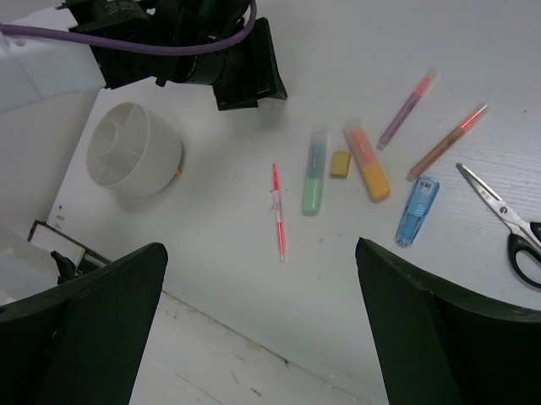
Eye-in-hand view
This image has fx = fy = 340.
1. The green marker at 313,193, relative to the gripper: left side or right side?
right
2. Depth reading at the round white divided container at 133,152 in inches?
20.5
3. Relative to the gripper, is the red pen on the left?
no
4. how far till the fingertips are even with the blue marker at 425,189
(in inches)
7.1
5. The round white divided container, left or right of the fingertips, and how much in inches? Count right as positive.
-8.2
